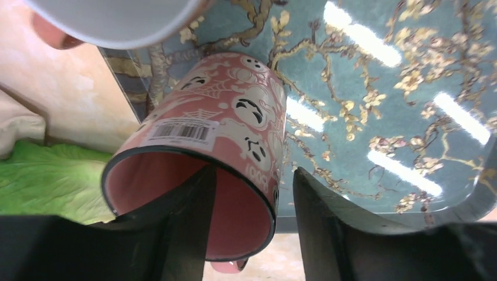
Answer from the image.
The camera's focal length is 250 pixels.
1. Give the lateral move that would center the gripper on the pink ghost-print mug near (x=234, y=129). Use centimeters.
left 0.8 centimeters
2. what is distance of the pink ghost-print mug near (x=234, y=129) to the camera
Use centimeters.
11.6 centimeters
